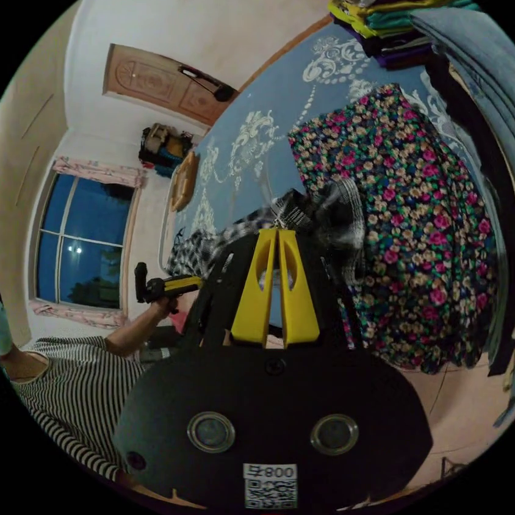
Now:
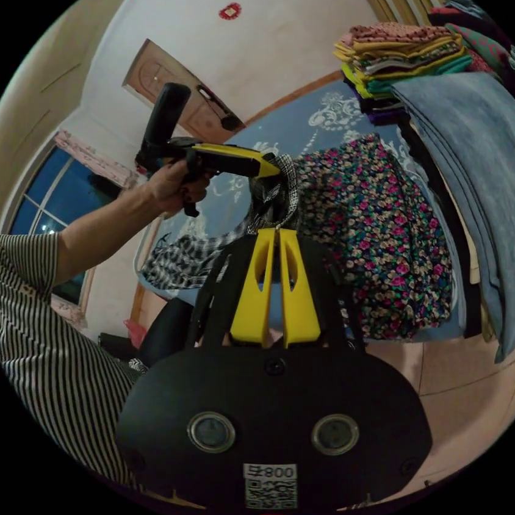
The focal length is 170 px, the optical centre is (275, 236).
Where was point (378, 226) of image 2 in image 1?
[411, 227]
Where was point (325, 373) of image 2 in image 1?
on the gripper
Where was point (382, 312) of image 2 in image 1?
[405, 345]
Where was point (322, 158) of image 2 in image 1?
[324, 126]
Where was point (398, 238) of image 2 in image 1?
[437, 248]
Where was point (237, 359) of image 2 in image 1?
on the gripper
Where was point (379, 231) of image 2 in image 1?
[411, 235]
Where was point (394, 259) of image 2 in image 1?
[429, 278]
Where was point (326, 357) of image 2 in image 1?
on the gripper
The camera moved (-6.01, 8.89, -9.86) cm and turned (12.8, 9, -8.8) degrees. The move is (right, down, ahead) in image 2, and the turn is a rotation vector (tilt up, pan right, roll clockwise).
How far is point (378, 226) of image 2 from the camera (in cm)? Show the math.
Same point in image 1: (411, 227)
Lens distortion: too large to triangulate
Estimated depth ~ 33.8 cm
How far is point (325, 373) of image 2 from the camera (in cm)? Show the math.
Same point in image 1: it moves with the camera, so can't triangulate
Estimated depth ~ 4.2 cm
